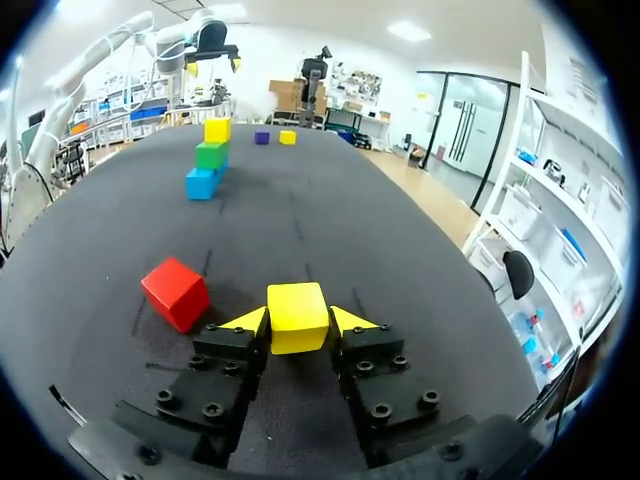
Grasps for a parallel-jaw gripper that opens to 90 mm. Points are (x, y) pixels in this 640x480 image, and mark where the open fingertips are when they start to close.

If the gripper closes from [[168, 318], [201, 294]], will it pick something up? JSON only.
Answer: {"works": false, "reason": "too_narrow"}

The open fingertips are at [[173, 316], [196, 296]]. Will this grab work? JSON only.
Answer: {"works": false, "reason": "too_narrow"}

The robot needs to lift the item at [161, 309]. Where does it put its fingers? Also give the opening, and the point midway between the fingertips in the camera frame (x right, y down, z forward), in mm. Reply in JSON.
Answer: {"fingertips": [[132, 305], [232, 301]], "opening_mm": 75, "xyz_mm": [-83, 47, 115]}

